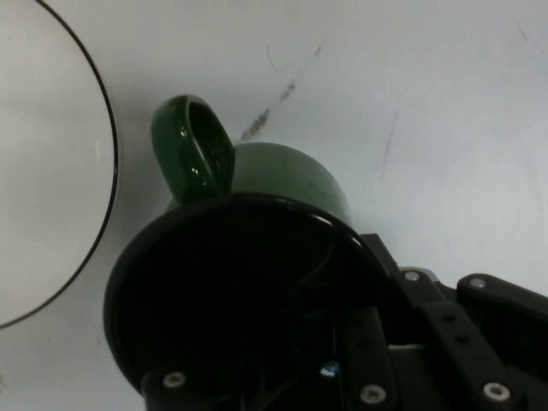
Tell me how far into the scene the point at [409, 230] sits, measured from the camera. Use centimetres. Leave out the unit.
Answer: 27
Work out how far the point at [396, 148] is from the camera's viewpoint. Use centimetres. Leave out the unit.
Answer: 27
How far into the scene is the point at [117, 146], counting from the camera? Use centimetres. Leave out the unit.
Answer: 27
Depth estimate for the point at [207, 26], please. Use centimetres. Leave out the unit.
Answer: 27
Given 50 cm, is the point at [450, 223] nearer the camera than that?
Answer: Yes
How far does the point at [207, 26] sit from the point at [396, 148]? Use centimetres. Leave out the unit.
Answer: 12
